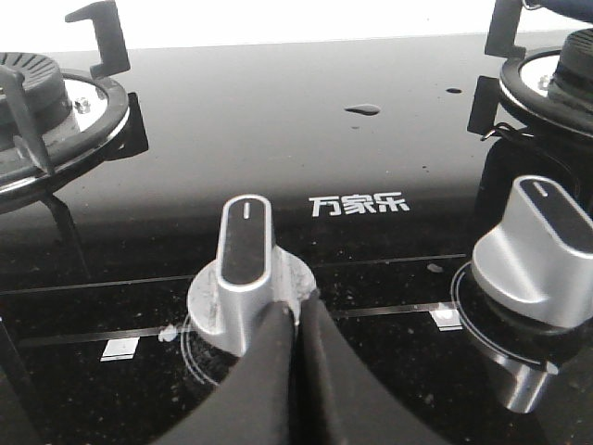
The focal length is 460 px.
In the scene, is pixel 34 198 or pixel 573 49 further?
pixel 573 49

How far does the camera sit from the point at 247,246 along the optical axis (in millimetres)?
138

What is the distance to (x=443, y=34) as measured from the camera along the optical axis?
1.595 feet

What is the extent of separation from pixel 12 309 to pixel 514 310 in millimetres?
178

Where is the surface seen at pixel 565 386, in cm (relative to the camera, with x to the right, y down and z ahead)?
(8.3, 5.6, 14.3)

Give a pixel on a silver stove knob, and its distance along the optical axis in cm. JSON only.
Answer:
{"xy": [242, 270], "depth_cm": 12.9}

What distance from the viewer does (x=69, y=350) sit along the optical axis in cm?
15.7

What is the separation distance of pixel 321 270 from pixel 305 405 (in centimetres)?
10.5

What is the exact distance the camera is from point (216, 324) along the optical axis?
13.9 cm

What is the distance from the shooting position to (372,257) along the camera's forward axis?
192 mm

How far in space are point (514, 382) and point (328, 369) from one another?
0.101 m

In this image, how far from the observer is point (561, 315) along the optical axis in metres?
0.140

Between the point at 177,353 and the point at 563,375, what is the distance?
0.410ft

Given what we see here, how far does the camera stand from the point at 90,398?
0.466 feet

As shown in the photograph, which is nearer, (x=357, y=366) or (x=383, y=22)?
(x=357, y=366)

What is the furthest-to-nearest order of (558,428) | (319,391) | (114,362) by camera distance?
(114,362) → (558,428) → (319,391)

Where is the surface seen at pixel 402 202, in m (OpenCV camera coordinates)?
(0.052, -0.001, 0.224)

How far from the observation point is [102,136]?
0.274 m
